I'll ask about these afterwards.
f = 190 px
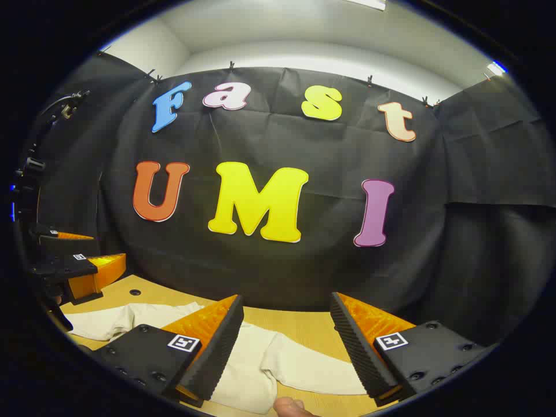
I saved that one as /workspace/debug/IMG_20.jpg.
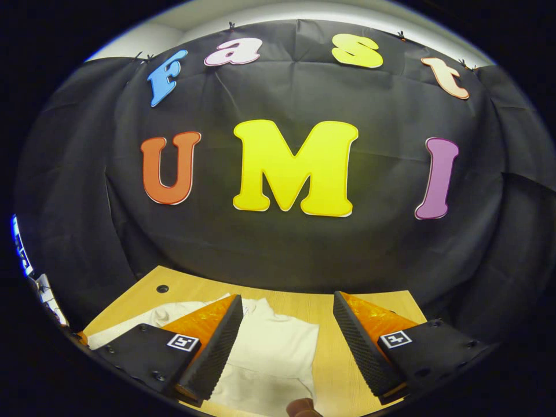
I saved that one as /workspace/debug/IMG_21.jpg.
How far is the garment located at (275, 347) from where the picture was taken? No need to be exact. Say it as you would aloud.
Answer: Three hundred seventy-seven millimetres
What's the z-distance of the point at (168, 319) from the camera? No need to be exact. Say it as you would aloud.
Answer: Four hundred twenty-nine millimetres
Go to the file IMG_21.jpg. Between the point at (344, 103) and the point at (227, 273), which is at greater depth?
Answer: The point at (227, 273)
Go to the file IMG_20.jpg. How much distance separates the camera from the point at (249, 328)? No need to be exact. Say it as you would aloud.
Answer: Five hundred millimetres
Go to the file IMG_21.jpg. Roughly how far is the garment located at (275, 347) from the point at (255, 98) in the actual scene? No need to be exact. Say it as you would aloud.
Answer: Eight hundred forty-nine millimetres
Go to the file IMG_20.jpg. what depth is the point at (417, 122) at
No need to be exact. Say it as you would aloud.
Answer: Seven hundred twenty-two millimetres
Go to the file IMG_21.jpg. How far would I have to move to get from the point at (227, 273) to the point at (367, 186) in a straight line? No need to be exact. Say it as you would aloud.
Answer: Six hundred thirteen millimetres
